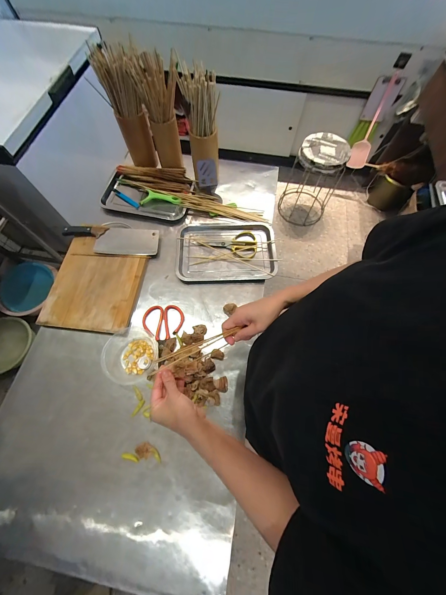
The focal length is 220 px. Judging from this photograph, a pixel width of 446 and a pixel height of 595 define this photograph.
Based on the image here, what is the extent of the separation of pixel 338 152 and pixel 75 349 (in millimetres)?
1564

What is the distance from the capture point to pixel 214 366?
572mm

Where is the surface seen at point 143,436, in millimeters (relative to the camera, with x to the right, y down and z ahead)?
(-183, 319, 512)

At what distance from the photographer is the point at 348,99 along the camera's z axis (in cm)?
143.2

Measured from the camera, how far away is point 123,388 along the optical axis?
0.56 m

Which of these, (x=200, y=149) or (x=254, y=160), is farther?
(x=254, y=160)

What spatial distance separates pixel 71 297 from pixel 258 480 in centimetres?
62.3

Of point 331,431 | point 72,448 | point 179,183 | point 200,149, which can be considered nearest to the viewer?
point 331,431

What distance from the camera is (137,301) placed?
0.64m

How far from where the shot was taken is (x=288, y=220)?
5.734 feet

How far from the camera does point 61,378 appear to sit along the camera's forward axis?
1.901 ft

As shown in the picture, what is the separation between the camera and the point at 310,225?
1.66m

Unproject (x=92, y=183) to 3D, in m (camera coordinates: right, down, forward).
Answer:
(-0.894, -0.778, 1.530)

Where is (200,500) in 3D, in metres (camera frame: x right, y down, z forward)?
(-0.047, 0.422, 0.464)

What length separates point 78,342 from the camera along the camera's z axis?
23.49 inches

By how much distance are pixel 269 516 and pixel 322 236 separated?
1.68 meters

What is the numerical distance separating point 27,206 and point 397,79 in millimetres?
2049

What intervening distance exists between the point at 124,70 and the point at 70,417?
0.89 metres

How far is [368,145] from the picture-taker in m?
1.46

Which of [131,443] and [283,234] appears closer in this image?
[131,443]

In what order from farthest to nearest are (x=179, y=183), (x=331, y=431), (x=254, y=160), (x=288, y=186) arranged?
(x=254, y=160)
(x=288, y=186)
(x=179, y=183)
(x=331, y=431)

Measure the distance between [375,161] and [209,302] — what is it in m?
1.73

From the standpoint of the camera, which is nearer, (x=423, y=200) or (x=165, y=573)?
(x=165, y=573)
